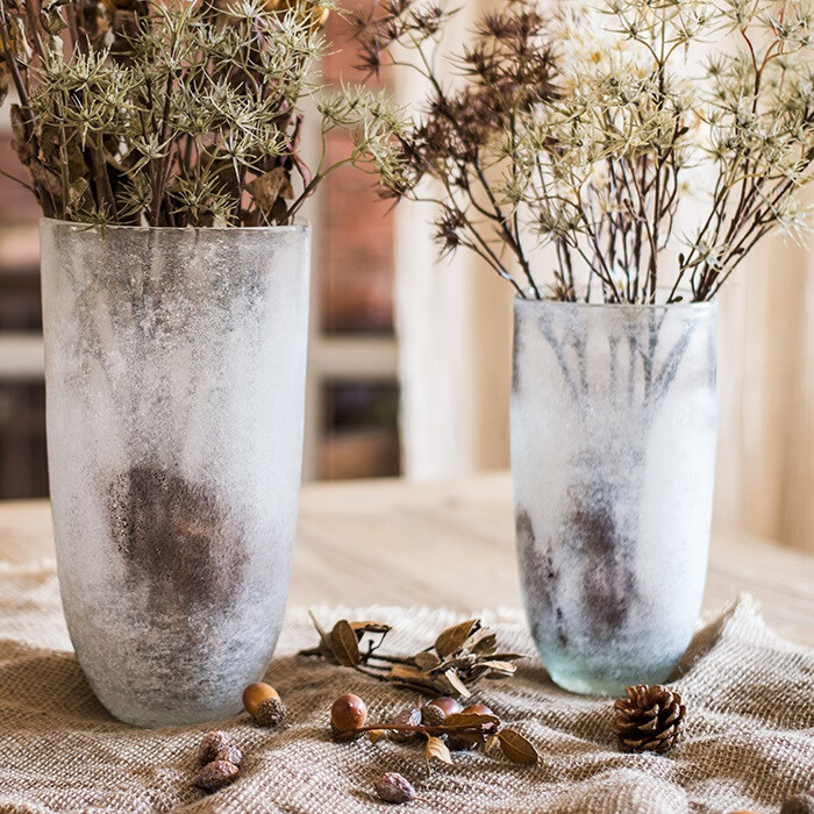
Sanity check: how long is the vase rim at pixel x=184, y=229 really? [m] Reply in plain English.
The overall length of the vase rim at pixel x=184, y=229 works out to 0.155 meters.

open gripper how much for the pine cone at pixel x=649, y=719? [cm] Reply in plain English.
The pine cone at pixel x=649, y=719 measures 4.0 centimeters across.

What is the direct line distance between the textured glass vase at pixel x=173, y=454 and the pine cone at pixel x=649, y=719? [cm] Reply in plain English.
The Euclidean distance from the textured glass vase at pixel x=173, y=454 to the pine cone at pixel x=649, y=719 measures 30.2 centimeters.

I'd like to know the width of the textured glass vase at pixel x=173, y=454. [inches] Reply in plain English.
The width of the textured glass vase at pixel x=173, y=454 is 5.5 inches.

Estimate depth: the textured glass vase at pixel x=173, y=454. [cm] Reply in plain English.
The distance from the camera to the textured glass vase at pixel x=173, y=454 is 100.9 centimeters.

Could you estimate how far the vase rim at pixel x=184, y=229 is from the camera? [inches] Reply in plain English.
The distance from the camera to the vase rim at pixel x=184, y=229 is 39.2 inches.

